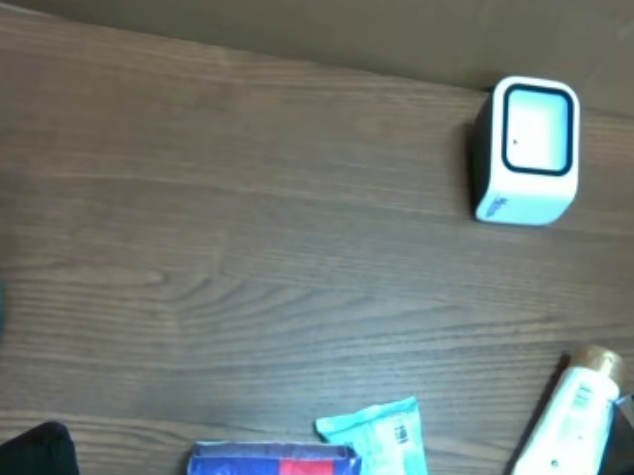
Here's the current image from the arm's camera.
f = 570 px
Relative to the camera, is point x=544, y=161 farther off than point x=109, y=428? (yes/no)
yes
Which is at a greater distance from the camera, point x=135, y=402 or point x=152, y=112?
point x=152, y=112
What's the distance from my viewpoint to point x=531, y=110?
20.5 in
